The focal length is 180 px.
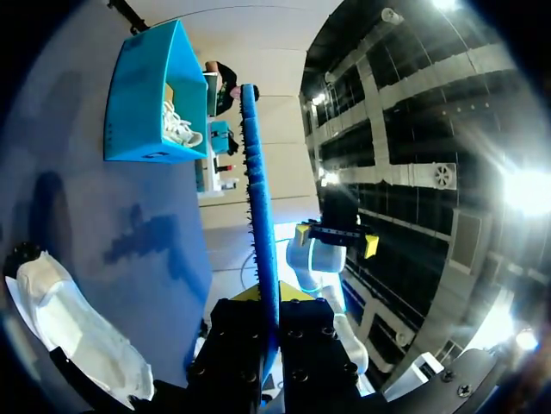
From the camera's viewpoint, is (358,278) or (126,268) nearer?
(126,268)

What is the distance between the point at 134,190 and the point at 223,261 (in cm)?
193.2

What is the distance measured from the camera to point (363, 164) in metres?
4.17

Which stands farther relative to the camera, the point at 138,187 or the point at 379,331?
the point at 379,331

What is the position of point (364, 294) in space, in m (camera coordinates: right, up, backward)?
(2.686, -2.443, -4.497)

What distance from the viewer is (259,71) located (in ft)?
6.17

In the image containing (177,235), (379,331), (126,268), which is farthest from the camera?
(379,331)

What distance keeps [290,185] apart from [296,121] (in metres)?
0.99

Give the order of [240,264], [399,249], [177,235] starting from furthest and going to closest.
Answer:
[399,249], [240,264], [177,235]

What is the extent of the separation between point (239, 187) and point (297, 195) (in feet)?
2.44

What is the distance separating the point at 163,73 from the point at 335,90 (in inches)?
227.58

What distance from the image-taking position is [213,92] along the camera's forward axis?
1128 mm

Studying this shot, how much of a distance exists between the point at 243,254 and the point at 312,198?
1.13 metres

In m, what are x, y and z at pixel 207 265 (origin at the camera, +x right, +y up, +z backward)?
(-0.367, -0.299, -0.942)

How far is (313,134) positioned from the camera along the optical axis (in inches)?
225.13

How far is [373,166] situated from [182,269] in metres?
4.50

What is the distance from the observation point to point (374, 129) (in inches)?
140.43

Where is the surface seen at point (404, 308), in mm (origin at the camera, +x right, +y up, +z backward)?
(3208, -2372, -3141)

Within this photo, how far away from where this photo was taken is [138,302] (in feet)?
0.91

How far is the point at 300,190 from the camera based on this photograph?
235.6 centimetres

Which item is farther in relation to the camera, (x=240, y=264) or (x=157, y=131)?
(x=240, y=264)

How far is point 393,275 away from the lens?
356.6 cm

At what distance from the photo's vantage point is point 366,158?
404.0cm
